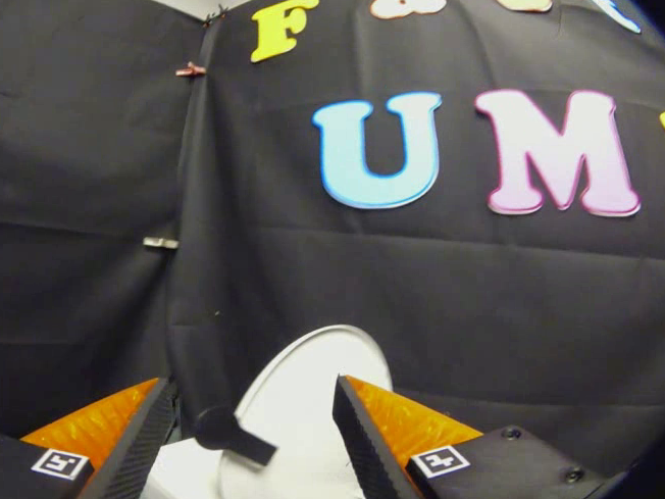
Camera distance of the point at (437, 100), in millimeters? About 734 mm
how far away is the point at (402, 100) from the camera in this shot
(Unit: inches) About 30.7 in
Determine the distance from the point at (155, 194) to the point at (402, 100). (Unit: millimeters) About 815 mm
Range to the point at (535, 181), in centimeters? About 61.5 cm
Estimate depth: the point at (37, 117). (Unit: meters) About 0.578 m
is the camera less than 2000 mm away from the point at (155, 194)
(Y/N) Y
